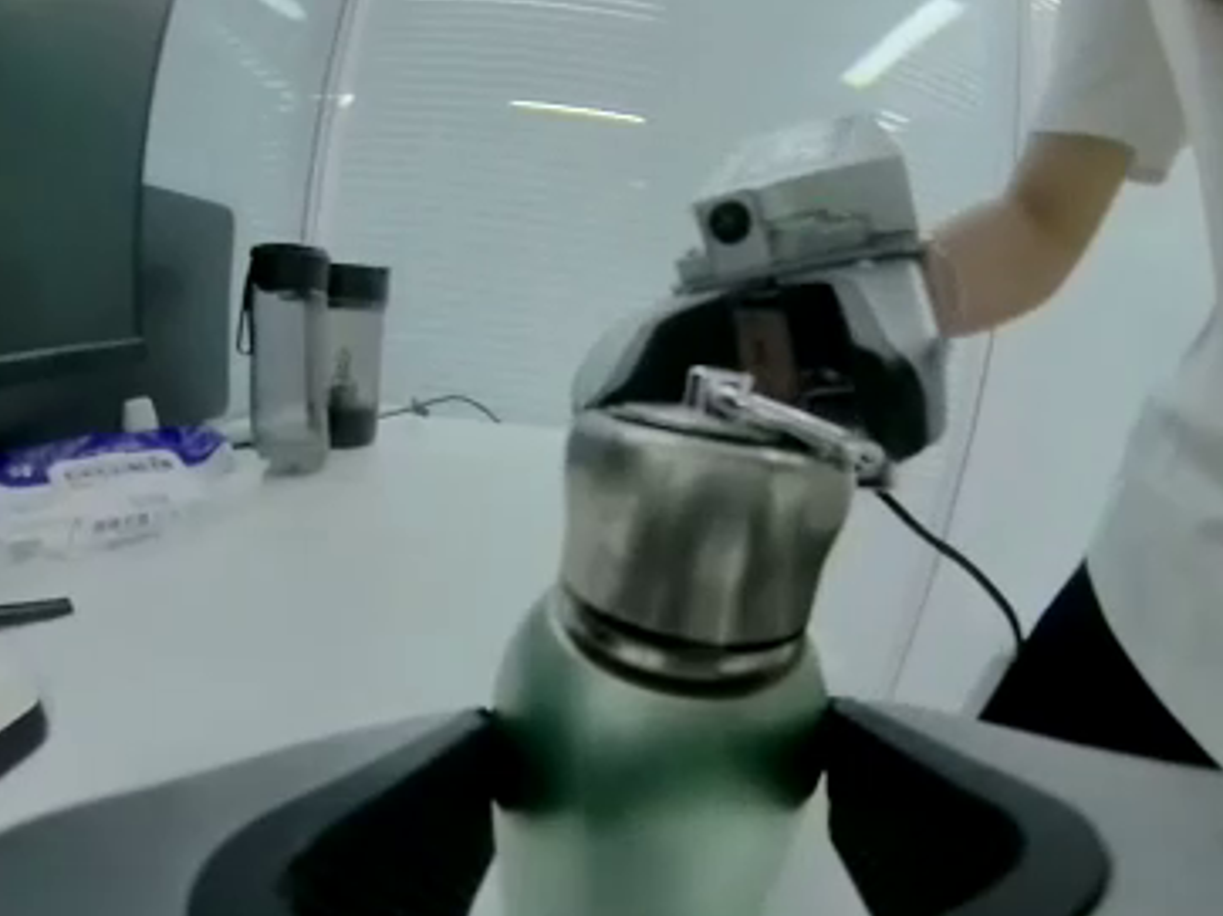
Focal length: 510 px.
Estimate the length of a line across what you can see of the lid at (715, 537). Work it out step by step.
True size ~ 5.2 cm
Opposite edges: (570, 488), (820, 572)
Size in the image = sqrt((820 - 570)**2 + (572 - 488)**2) = 264 px
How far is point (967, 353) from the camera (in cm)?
83.3
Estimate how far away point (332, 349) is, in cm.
47.5
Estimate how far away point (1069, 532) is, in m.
0.964
